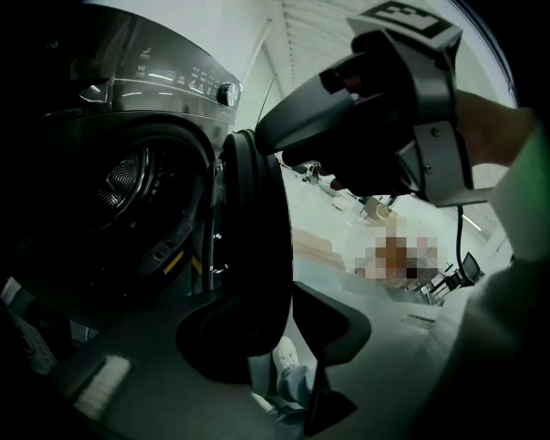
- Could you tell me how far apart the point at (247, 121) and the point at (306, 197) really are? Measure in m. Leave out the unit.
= 2.185
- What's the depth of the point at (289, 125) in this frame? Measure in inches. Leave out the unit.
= 2.8
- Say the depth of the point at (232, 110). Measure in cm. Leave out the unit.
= 31.2
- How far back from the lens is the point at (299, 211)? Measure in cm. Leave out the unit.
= 234.8
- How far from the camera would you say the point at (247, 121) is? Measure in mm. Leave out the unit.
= 2283
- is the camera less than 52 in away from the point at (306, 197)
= No
